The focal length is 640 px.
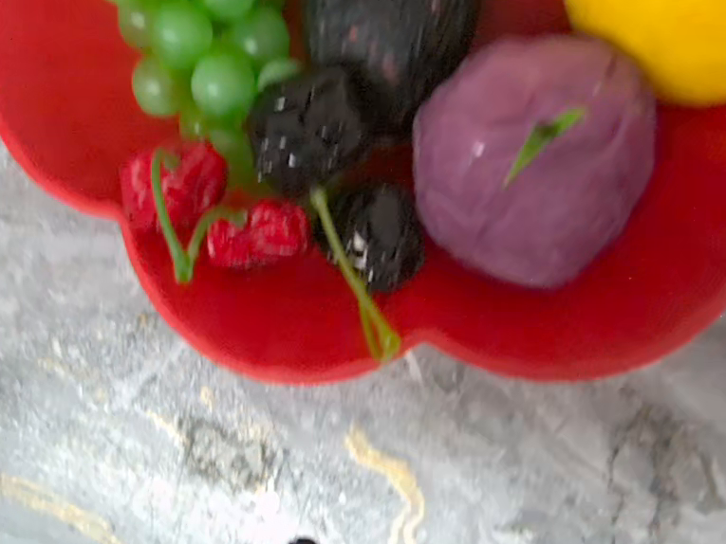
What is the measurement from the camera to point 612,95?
0.480 ft

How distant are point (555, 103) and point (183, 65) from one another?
0.097 metres

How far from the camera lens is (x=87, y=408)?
223 millimetres

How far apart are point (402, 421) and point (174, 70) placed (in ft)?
0.411

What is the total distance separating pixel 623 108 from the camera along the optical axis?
0.485ft

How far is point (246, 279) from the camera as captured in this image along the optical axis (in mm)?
180

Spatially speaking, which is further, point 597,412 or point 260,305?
point 597,412

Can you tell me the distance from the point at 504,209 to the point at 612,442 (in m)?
0.095

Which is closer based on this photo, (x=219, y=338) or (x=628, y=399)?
(x=219, y=338)

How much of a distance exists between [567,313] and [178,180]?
0.101 metres

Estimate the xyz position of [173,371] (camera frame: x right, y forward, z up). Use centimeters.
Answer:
(-6.9, 22.0, -3.2)

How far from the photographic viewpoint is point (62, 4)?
7.10 inches

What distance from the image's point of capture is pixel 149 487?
0.222 meters

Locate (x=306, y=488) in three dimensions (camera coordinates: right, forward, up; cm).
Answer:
(-2.1, 21.7, -6.7)

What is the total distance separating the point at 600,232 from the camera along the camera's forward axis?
158 mm

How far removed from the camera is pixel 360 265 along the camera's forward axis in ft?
0.553

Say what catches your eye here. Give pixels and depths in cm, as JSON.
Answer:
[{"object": "red berries", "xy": [179, 187], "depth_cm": 14.8}, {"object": "purple round fruit", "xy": [535, 163], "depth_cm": 14.3}]

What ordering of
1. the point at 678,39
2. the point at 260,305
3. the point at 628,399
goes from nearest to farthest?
the point at 678,39
the point at 260,305
the point at 628,399
